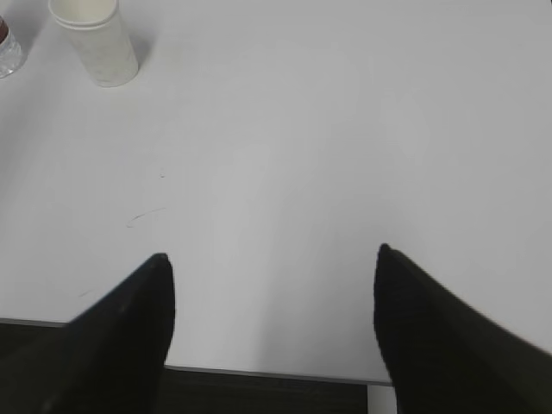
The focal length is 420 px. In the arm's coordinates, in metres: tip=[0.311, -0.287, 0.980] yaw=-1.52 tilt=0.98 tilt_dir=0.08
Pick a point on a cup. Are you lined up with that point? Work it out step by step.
Cup: at (97, 40)
Going straight down, the gripper lands at: (279, 384)
Offset right in the image ≈ -0.170 m
Offset up in the image ≈ 0.301 m
Image right, in the arm's axes = (cos(yaw), sin(yaw)) = (cos(-1.52), sin(-1.52)) = (0.051, -0.999)
Image up, in the arm's axes = (-sin(yaw), cos(yaw)) = (0.999, 0.051)
Move = offset right × image right + offset up × image up = -0.170 × (0.051, -0.999) + 0.301 × (0.999, 0.051) = (0.292, 0.185) m
New position = tip + move = (0.311, -0.287) + (0.292, 0.185) = (0.603, -0.102) m
Length of the move = √(0.292² + 0.185²) = 0.346 m
Lined up (within 0.02 m)? 0.346 ≥ 0.02, so no
